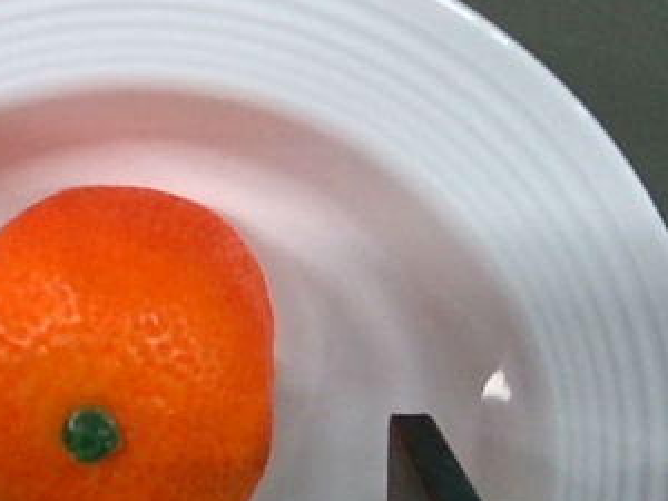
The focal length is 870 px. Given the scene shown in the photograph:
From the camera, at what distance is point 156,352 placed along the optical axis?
12.9 centimetres

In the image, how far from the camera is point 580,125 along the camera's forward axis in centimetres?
15.7

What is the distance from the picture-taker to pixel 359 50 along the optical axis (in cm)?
14.9

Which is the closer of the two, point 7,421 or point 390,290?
point 7,421

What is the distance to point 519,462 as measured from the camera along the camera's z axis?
182 mm

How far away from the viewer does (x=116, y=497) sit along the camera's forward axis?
0.130 metres

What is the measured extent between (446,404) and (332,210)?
1.87 inches

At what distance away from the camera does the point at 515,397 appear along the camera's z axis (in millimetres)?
178

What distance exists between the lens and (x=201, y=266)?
0.464 ft

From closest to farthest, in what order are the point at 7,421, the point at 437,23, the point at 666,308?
the point at 7,421 < the point at 437,23 < the point at 666,308

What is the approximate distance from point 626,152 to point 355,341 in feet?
0.234

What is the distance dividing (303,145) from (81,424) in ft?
0.213

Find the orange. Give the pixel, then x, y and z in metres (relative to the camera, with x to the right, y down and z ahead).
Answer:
(96,375), at (-0.035, 0.018, 0.126)

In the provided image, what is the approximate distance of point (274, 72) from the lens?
150mm

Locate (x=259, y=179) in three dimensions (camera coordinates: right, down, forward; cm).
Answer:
(-1.5, -1.4, 16.9)

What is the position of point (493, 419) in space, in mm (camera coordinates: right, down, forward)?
(30, 33, 182)

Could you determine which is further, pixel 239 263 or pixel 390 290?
pixel 390 290
